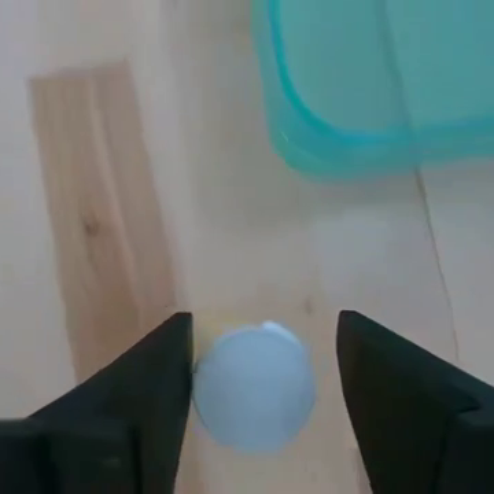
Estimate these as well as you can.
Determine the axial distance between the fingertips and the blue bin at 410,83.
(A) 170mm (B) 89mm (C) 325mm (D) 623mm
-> (B)
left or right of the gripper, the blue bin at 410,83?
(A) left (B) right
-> (B)
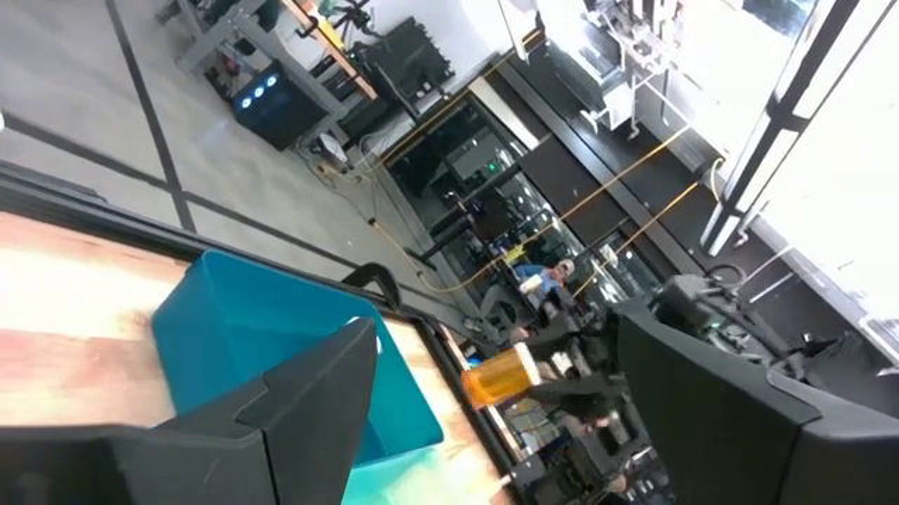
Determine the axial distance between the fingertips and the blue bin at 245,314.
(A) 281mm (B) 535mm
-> (A)
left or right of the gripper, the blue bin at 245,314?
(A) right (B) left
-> (B)
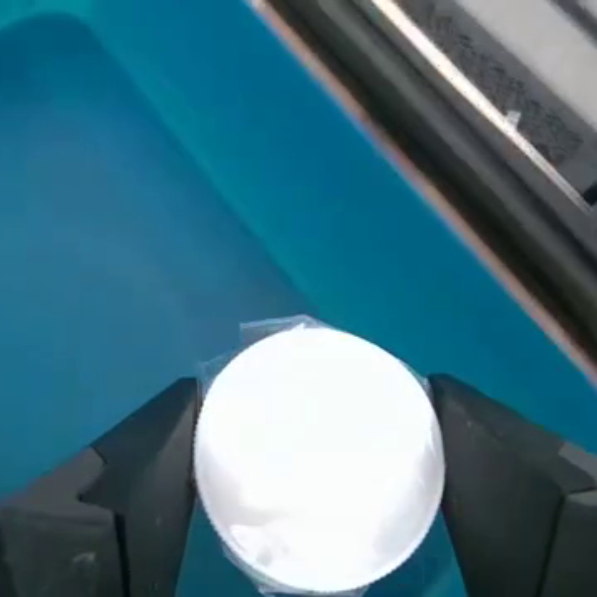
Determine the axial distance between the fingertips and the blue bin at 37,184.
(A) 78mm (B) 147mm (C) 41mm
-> (A)
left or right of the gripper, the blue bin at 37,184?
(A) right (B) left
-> (B)
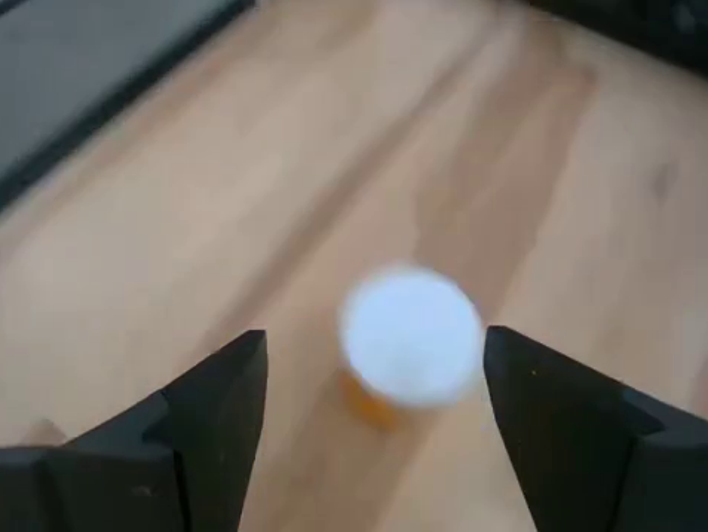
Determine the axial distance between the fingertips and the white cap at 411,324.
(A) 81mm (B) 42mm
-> (B)
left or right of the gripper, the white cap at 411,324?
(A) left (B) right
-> (B)
